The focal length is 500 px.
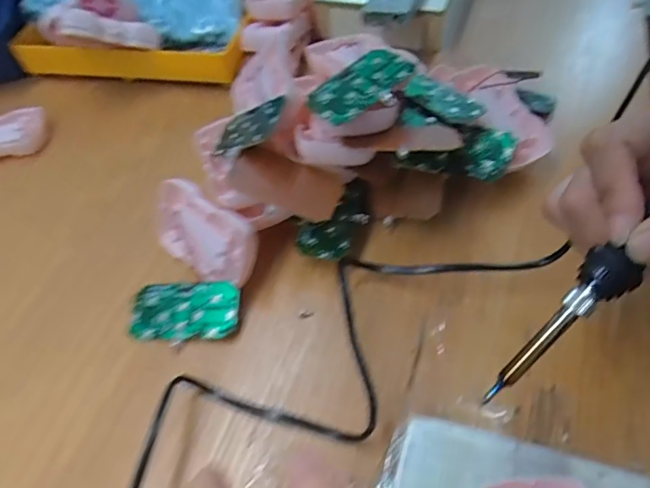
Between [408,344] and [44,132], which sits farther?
[44,132]

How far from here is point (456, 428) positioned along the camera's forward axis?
0.266 meters

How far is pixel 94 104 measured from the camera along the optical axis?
489mm

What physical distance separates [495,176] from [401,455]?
20.2cm

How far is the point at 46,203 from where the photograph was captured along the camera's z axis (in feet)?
1.370

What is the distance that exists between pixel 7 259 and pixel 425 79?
34.9cm

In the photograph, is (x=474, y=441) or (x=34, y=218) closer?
(x=474, y=441)

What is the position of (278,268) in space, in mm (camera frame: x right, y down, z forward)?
(-31, 17, 338)

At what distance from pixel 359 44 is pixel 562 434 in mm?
294

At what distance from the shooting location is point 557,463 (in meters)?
0.251

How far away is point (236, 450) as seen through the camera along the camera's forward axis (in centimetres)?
27.6

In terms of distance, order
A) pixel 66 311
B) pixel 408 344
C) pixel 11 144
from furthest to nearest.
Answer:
pixel 11 144
pixel 66 311
pixel 408 344

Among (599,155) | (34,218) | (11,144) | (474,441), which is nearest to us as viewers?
(599,155)

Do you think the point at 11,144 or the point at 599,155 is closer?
the point at 599,155

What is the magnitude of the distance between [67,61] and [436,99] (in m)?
0.371

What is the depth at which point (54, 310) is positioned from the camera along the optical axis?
13.78 inches

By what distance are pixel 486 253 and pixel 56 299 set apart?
32.6 cm

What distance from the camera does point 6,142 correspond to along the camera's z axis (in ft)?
1.479

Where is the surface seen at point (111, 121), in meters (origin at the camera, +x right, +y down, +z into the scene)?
(-0.205, -0.118, 0.474)

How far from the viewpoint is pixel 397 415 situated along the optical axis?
279 millimetres

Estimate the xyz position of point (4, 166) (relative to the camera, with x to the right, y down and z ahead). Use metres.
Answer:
(-0.286, -0.069, 0.442)

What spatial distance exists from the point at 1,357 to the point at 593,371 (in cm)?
37.5

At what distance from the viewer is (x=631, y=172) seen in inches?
8.05
